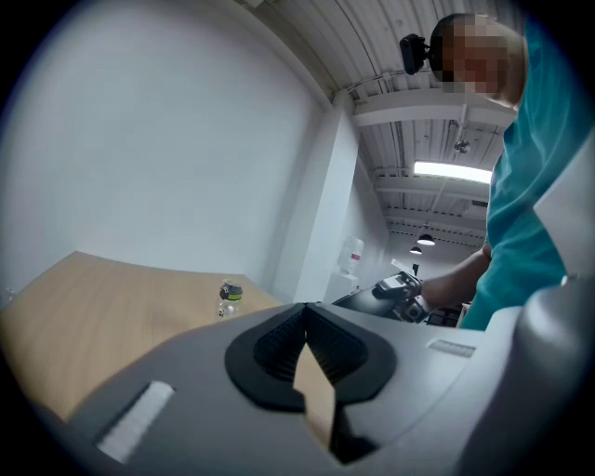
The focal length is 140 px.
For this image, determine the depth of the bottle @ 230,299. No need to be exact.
About 0.29 m.
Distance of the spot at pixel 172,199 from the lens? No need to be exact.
Somewhere near 0.52 m.
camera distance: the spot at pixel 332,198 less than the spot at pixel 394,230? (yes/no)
Yes.
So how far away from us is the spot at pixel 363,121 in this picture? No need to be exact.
1.18 m.
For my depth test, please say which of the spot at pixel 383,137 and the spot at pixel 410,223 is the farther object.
The spot at pixel 410,223, by depth.
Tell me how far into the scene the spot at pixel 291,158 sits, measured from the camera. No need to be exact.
1.02 m from the camera.
